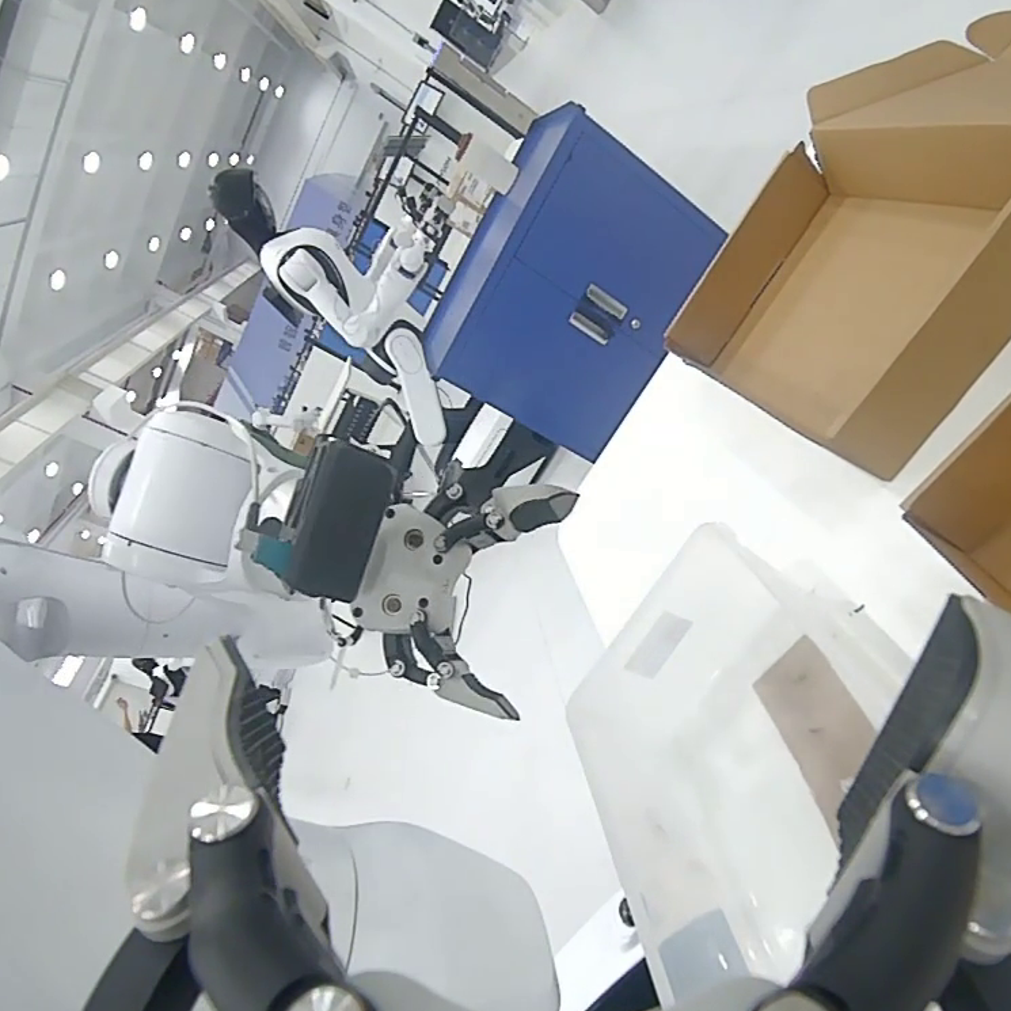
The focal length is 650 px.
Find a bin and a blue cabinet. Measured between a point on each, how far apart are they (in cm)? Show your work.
Bin: pixel (709, 713), depth ≈ 52.4 cm
Blue cabinet: pixel (558, 281), depth ≈ 131.6 cm
Difference in the image plane ≈ 73.6 cm
Depth difference = 131.6 − 52.4 = 79.2 cm
Total distance = √(difference in the image plane² + depth difference²) = √(73.6² + 79.2²) = 108.1 cm
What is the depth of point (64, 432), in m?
4.294
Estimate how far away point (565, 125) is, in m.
1.222
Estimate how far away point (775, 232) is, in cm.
64.7
